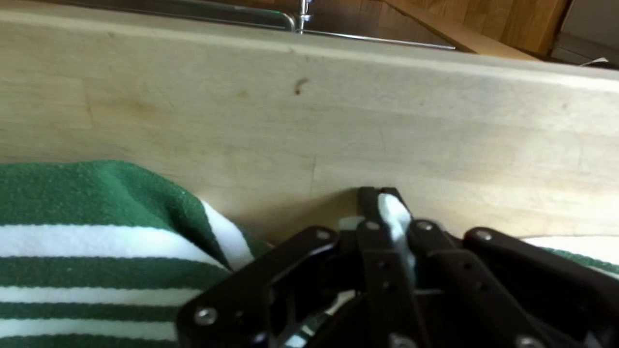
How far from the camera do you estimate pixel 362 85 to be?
0.145 m

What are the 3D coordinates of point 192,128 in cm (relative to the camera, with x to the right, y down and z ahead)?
(-5.2, -2.0, 15.6)

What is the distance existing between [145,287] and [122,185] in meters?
0.044

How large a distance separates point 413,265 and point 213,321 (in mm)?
69

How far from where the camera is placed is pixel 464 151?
0.159m

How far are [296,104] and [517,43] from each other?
1044 millimetres

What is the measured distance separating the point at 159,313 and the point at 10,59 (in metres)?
0.117

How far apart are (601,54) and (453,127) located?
877 mm

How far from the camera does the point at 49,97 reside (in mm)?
150

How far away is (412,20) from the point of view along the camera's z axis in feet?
1.631

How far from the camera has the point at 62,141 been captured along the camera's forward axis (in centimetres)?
16.0

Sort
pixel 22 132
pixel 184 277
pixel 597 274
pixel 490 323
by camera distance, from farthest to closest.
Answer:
pixel 22 132 → pixel 184 277 → pixel 597 274 → pixel 490 323

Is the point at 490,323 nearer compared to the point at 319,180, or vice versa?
the point at 490,323

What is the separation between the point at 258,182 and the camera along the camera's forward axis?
169mm

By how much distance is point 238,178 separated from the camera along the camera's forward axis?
0.552ft

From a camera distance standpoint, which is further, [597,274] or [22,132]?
[22,132]

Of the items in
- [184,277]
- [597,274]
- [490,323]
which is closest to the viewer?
[490,323]

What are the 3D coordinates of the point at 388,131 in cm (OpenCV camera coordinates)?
(3.3, -1.9, 15.5)

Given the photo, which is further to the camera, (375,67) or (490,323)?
(375,67)

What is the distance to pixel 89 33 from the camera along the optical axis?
13.7 centimetres

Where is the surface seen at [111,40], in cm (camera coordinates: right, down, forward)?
(-7.8, -5.2, 13.8)

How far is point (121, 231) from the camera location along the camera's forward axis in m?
0.131
